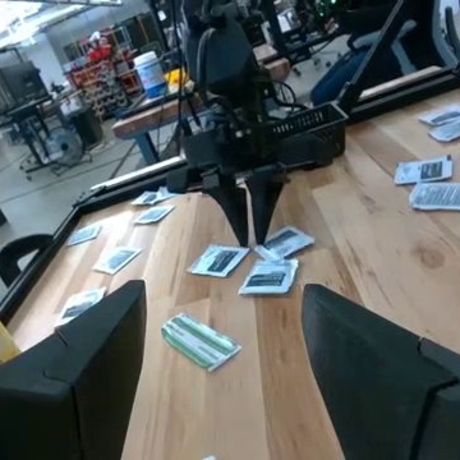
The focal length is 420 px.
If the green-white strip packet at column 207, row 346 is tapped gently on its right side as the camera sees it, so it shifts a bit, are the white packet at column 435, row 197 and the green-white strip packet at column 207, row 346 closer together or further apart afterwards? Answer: Further apart.
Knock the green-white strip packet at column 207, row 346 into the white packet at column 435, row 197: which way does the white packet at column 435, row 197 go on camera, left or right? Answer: Right.
